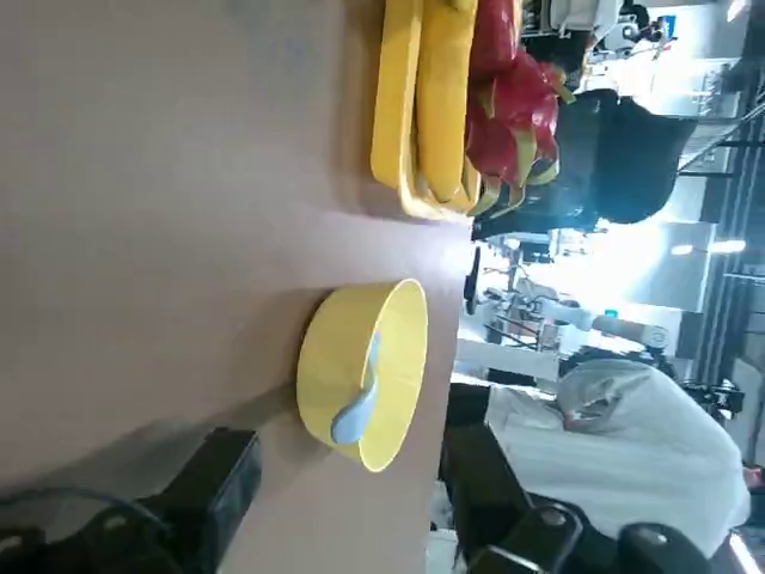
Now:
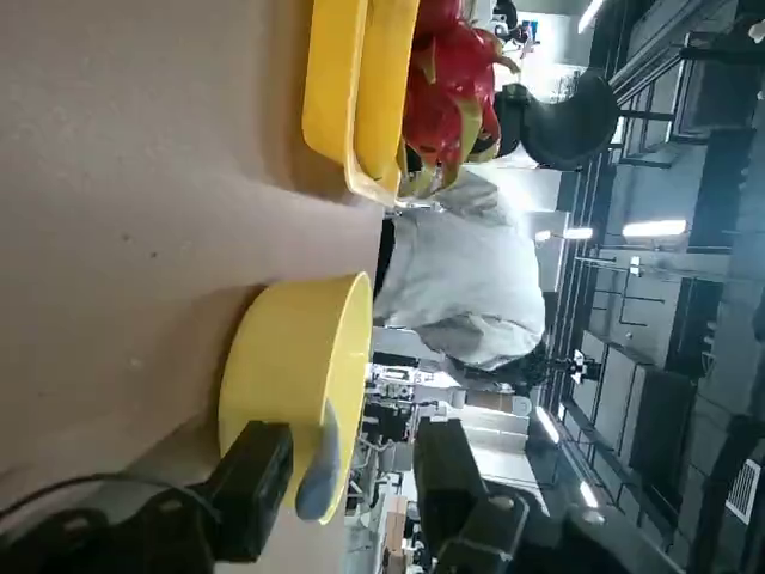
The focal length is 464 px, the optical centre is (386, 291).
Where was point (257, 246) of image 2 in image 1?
[329, 260]
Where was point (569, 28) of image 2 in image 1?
[716, 17]
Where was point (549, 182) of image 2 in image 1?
[690, 189]
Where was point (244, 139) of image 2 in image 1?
[316, 182]
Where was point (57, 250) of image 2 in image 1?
[190, 260]
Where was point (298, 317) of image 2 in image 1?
[351, 312]
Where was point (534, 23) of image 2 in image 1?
[672, 18]
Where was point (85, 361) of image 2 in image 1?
[203, 327]
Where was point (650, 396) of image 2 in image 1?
out of view
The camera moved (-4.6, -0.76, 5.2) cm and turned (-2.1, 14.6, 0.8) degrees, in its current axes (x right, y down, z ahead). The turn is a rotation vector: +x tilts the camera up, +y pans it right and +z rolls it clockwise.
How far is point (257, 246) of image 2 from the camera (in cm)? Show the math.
In image 1: (329, 260)
Lens distortion: small
Without the rotation = (329, 260) rotated by (2.1, -14.6, -0.8) degrees = (201, 242)
Shift in x = 201 - 257 = -56 px
Pixels from centre = 201 - 386 = -185 px
Depth = (focal length * move right - pixels from centre * move ahead) / shift = (464 * (-4.6) - (-185) * 5.2) / (-56) = (-2134.4 - (-962)) / (-56) = -1172.4 / (-56) = 20.9 cm
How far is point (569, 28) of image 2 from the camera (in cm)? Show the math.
In image 1: (716, 17)
Lens distortion: small
Without the rotation = (716, 17) rotated by (2.1, -14.6, -0.8) degrees = (564, 28)
Shift in x = 564 - 569 = -5 px, too small to triangulate
Depth ~ 570.1 cm
